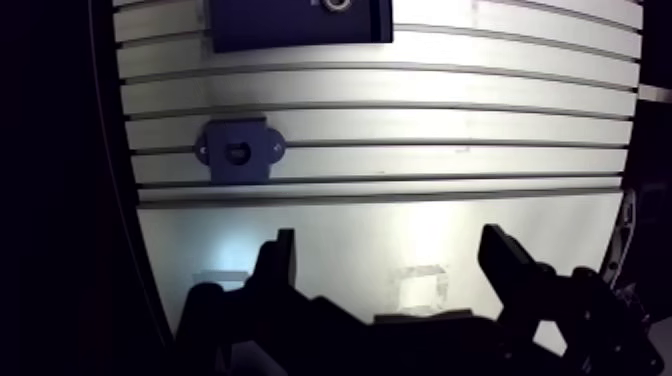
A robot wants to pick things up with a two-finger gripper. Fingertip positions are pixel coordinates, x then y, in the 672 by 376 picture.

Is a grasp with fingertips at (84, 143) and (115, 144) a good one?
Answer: No

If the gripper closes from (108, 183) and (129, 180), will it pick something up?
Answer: Yes

